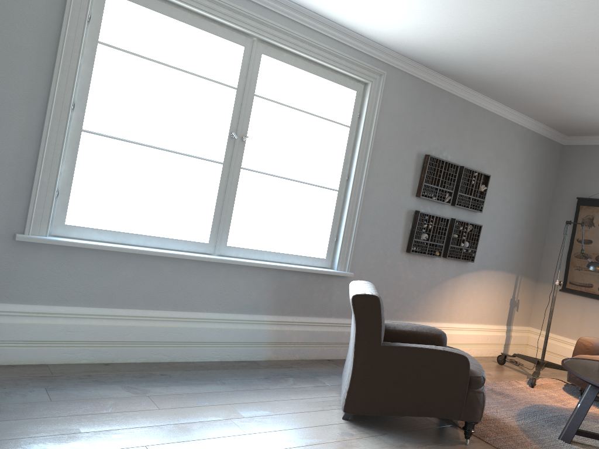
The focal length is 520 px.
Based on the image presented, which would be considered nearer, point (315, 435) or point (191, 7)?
point (315, 435)

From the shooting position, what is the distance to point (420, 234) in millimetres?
4986

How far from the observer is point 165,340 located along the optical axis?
3619 millimetres

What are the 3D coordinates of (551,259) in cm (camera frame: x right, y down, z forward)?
(308, 47, 634)

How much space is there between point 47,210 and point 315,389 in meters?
2.11

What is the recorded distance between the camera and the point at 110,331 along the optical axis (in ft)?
11.1

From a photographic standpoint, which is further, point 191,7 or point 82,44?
point 191,7

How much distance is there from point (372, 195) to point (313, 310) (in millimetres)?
1159

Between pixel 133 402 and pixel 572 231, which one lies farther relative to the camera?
pixel 572 231

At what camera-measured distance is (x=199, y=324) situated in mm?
3780

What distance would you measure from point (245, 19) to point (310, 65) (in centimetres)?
68

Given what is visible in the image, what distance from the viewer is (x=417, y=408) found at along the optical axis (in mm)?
3099

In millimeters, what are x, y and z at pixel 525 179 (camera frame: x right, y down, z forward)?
(2620, -488, 6027)

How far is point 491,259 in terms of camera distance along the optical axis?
19.1 feet

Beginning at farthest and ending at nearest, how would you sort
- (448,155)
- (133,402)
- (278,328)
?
(448,155)
(278,328)
(133,402)

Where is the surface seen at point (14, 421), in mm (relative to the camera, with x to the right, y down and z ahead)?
(-1316, 928, 2399)

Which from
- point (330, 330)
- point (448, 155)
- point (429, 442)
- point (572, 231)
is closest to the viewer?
point (429, 442)

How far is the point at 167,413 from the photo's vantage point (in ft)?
9.17

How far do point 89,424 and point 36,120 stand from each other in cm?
175

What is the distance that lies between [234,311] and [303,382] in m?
0.74

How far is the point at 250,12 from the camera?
12.2ft

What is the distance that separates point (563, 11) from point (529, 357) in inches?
136

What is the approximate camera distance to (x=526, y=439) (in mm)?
3390
